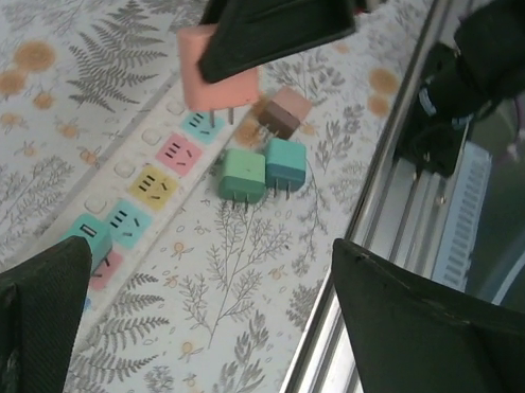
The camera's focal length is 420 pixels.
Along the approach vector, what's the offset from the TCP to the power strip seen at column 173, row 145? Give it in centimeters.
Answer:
20.5 centimetres in the pointing direction.
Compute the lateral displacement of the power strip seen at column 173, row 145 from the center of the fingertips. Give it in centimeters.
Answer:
Just about 3.5 centimetres to the left.
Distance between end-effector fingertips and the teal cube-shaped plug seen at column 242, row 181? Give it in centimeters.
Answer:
Around 25.3 centimetres to the teal cube-shaped plug seen at column 242, row 181.
